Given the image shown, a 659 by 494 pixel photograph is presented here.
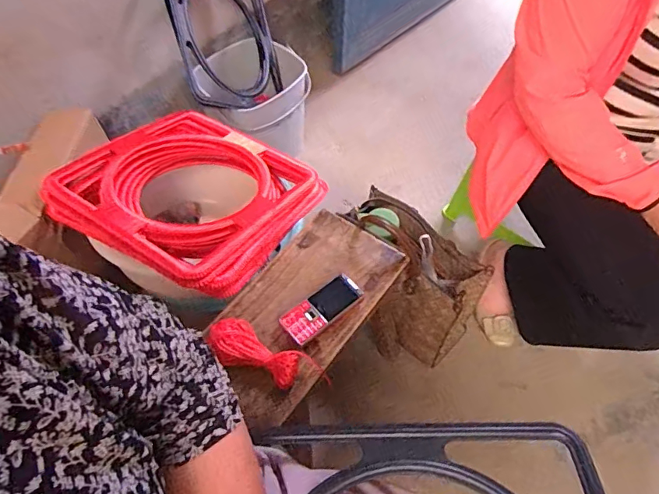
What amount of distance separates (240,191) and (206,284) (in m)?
0.433

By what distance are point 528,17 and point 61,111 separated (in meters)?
0.846

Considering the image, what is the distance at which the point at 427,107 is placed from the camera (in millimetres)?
1662

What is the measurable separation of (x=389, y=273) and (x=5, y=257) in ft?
1.899

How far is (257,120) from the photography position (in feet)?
3.676

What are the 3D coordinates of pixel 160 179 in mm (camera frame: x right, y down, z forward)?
(-365, -145, 1014)

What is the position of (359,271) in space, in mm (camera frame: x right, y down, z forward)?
(48, 40, 757)

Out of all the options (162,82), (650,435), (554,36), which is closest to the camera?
(554,36)

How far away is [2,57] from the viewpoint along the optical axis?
0.807m

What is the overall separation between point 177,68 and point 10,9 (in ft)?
1.379

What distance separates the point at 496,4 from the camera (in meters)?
2.044

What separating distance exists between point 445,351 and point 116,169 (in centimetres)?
73.7

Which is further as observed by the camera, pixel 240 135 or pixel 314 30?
pixel 314 30

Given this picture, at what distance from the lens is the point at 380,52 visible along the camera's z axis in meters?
1.671

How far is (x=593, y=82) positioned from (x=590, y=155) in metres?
0.102

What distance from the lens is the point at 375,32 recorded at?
5.163ft

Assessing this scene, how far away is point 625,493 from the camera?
83.9 cm

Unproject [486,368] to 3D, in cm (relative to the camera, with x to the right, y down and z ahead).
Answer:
(32.7, 25.4, 98.0)

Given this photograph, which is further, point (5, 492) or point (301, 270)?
point (301, 270)

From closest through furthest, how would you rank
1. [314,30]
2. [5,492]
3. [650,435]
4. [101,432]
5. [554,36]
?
[5,492], [101,432], [554,36], [650,435], [314,30]

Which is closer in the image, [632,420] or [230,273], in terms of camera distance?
[230,273]

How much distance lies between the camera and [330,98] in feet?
4.913

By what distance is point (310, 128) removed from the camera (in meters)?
1.422
